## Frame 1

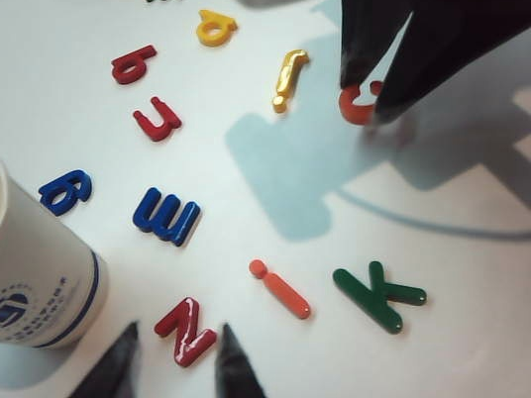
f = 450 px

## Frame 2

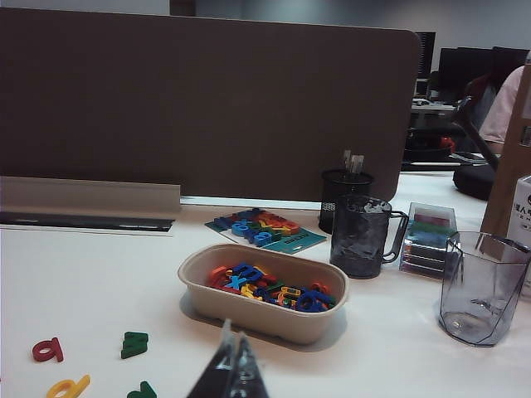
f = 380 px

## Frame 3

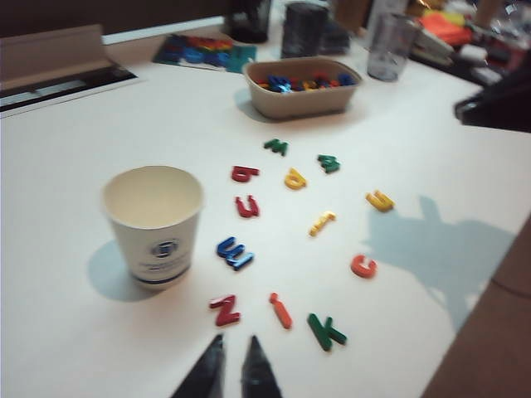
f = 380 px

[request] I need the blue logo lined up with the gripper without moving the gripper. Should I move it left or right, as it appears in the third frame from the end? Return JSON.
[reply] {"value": "right"}
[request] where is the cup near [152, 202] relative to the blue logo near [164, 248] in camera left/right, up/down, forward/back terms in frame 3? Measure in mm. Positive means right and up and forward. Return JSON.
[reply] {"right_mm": -24, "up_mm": 33, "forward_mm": 46}
